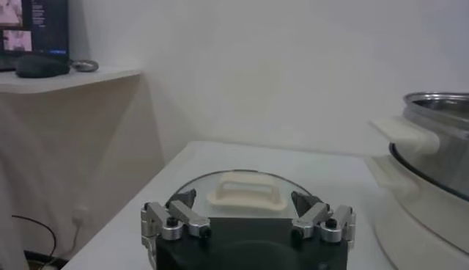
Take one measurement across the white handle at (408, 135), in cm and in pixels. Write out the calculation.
True size ≈ 7.3 cm
Endpoints: (377, 120), (437, 150)
Apparent size = √((437 - 377)² + (150 - 120)²) = 67 px
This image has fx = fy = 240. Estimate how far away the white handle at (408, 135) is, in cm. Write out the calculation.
Distance from the camera = focal length · true size / apparent size = 240 · 7.3 / 67 = 26.1 cm
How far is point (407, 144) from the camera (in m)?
0.259
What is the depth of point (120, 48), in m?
0.709
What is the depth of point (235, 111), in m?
0.698
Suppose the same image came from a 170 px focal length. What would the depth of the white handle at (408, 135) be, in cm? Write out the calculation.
Distance from the camera = focal length · true size / apparent size = 170 · 7.3 / 67 = 18.5 cm
